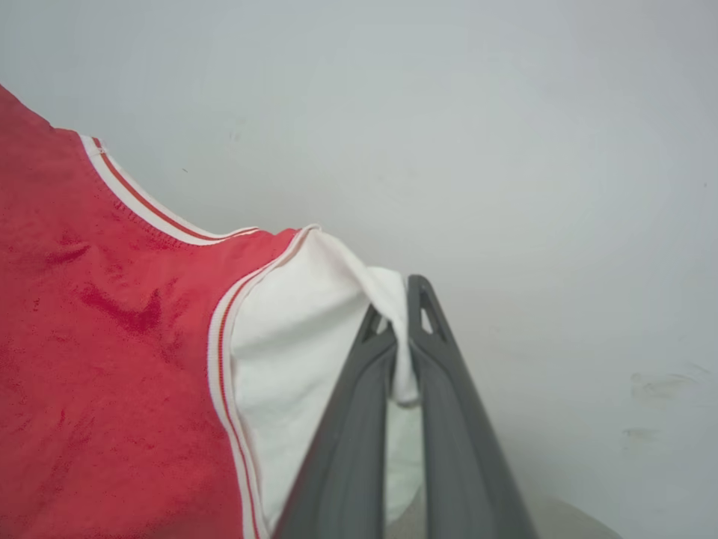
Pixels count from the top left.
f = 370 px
From the camera's point of view, is the surface at [310, 31] more than 0.8 m away? Answer in JSON.
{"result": false}

So how far away from us is the surface at [498, 317] in this picture, in m? Answer in JSON.
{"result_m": 0.551}

which is deeper the surface at [370, 37] or the surface at [27, 167]
Answer in JSON.
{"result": "surface at [370, 37]"}

Report the depth value at the surface at [713, 292]. Answer in m. Answer in JSON.
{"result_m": 0.415}

How much distance separates the camera from the surface at [526, 293], in m? Answer in JSON.
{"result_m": 0.519}

Depth of the surface at [624, 396] from the viewer, in m? Answer in JSON.
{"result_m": 0.435}

Calculate the distance from the surface at [713, 292] to the surface at [526, 293]. Answer in m. Answer in JSON.
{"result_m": 0.235}

